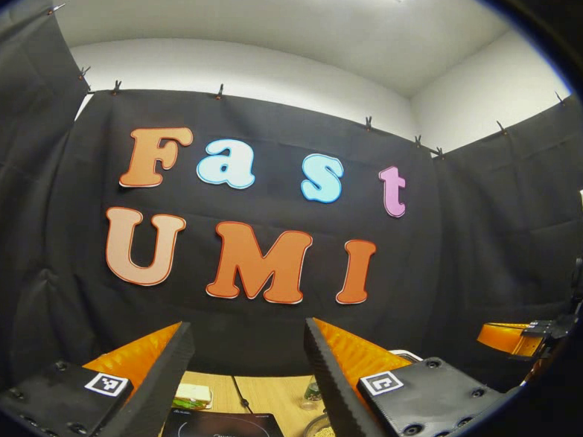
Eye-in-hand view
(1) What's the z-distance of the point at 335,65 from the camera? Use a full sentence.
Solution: In this image, the depth of the point at 335,65 is roughly 2336 mm.
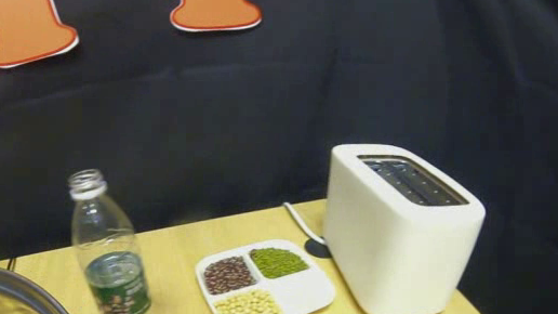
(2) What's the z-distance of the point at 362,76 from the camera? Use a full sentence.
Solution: In this image, the depth of the point at 362,76 is roughly 676 mm.
